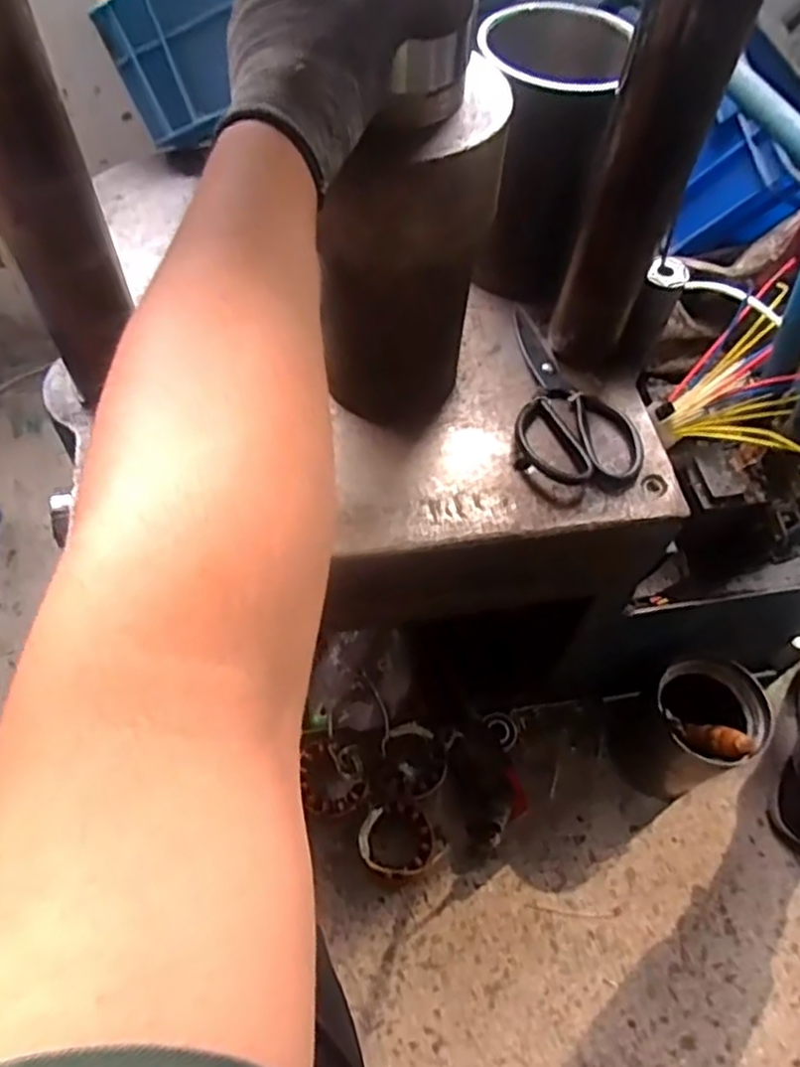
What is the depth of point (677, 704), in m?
0.75
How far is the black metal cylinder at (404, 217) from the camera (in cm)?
49.5
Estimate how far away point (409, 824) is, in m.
0.77
